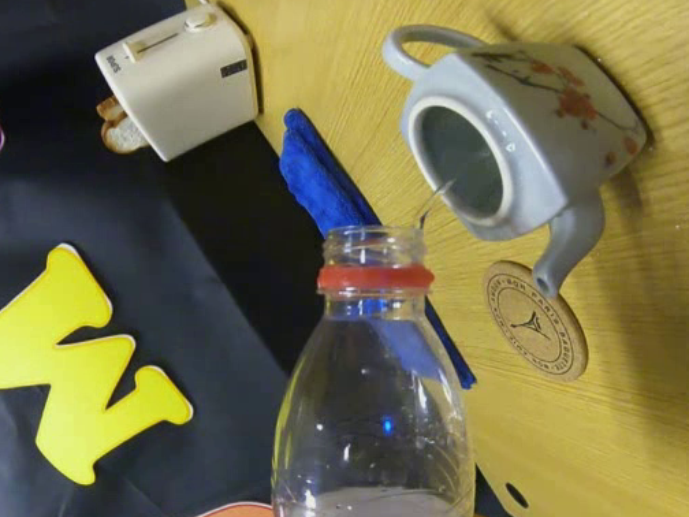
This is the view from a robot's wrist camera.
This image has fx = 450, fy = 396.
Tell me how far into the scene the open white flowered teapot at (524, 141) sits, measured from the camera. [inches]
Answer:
3.8
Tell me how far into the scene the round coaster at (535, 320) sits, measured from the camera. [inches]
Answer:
9.8
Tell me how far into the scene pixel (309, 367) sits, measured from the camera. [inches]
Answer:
4.0
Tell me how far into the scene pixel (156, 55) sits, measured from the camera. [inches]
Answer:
14.7
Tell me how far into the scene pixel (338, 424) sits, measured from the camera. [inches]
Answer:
3.6
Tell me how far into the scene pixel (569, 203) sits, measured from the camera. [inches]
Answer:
3.9
